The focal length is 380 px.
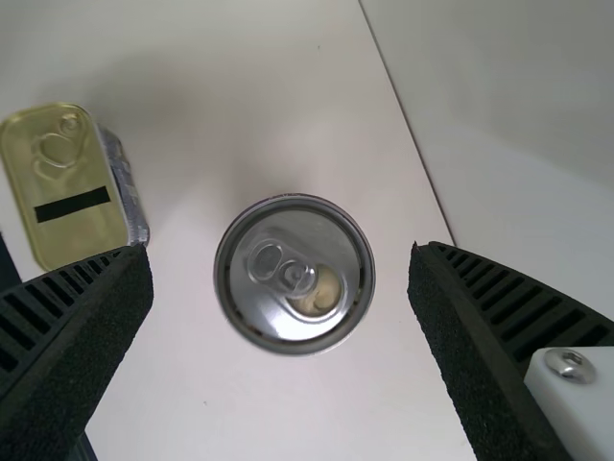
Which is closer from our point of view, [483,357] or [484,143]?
[483,357]

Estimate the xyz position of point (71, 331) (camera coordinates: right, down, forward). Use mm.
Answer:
(-48, 21, 76)

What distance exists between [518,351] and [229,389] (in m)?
0.24

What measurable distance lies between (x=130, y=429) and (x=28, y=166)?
0.619 feet

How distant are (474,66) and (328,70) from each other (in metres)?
0.10

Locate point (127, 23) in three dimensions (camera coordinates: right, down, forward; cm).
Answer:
(-12.9, -14.8, 26.7)

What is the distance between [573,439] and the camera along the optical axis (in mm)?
53

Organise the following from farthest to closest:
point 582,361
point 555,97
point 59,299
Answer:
1. point 555,97
2. point 59,299
3. point 582,361

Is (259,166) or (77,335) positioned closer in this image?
(77,335)

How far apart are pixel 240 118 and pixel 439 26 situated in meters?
0.15

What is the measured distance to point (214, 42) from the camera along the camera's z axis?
0.27 m

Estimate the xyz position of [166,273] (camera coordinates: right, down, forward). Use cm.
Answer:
(-10.1, 3.1, 26.8)

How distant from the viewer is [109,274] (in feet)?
0.32

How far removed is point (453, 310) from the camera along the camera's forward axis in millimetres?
84

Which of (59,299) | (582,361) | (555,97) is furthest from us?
(555,97)

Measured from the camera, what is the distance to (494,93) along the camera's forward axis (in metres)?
0.26

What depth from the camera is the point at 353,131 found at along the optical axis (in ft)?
0.92

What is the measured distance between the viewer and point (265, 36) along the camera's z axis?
0.28 m

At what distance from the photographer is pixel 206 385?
10.63 inches

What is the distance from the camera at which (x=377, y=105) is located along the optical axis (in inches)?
11.11

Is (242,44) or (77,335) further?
(242,44)

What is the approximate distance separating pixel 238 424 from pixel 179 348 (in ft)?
0.23

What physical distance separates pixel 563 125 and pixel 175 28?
282 millimetres
